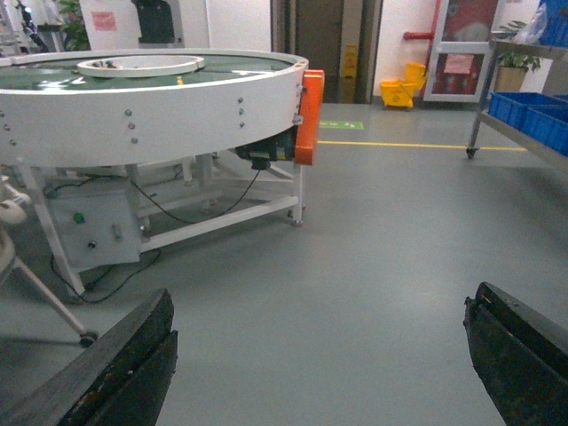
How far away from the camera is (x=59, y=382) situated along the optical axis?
6.7 centimetres

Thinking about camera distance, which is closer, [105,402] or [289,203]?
[105,402]

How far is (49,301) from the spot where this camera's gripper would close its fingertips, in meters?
1.397

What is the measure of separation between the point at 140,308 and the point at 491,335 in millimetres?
91

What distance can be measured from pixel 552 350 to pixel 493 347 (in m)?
0.024

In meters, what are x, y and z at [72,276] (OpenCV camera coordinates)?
(-0.849, 0.212, 1.397)

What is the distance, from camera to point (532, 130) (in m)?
2.217

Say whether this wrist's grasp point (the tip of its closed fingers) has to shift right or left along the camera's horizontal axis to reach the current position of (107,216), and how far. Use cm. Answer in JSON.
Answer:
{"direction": "left", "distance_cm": 67.9}

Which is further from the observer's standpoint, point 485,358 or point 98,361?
point 485,358

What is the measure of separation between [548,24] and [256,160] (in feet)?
6.865

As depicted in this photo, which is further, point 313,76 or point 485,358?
point 313,76

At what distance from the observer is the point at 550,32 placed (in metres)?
2.237

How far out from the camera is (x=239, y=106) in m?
1.301

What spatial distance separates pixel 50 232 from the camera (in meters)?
1.285

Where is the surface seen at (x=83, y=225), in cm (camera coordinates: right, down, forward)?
(-75.4, 1.3, 131.0)

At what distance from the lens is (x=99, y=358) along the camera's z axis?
0.236 ft

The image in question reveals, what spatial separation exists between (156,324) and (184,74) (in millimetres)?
1842

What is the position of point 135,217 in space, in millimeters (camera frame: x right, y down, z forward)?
(-604, -17, 1400)

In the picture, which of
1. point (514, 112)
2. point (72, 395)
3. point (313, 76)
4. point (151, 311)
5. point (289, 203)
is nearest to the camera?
point (72, 395)

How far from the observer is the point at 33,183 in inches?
46.91

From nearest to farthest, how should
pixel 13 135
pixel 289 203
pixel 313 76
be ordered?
pixel 13 135 < pixel 313 76 < pixel 289 203

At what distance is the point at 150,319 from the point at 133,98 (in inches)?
46.64

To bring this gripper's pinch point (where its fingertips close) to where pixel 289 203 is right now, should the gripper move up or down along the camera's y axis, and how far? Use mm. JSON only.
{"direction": "up", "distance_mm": 123}

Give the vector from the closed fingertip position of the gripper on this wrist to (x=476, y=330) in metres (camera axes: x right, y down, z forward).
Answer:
(0.045, 0.009, 0.002)

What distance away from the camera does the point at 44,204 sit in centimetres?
123.4

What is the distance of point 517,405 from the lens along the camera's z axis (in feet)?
0.288

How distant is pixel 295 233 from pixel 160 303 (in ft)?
6.137
